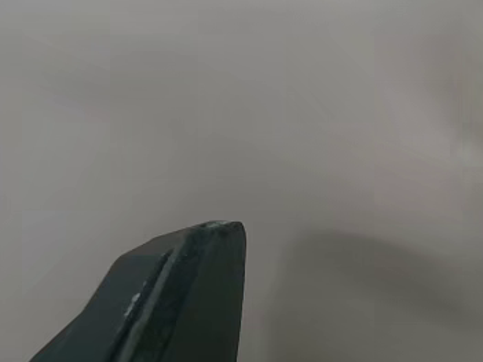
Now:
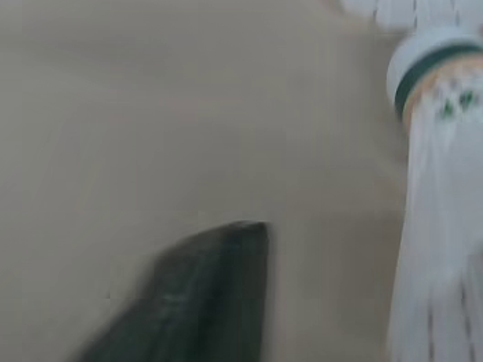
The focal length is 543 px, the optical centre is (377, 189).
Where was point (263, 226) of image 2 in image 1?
on the gripper
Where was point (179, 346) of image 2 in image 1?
on the gripper
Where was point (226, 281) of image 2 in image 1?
on the gripper
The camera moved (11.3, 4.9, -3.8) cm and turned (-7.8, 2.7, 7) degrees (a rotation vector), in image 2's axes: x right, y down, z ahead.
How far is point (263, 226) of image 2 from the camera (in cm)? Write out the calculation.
Match in image 1: it moves with the camera, so can't triangulate
Estimated depth ≈ 9.9 cm
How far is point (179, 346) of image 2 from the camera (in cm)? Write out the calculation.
Match in image 1: it moves with the camera, so can't triangulate
Estimated depth ≈ 6.0 cm
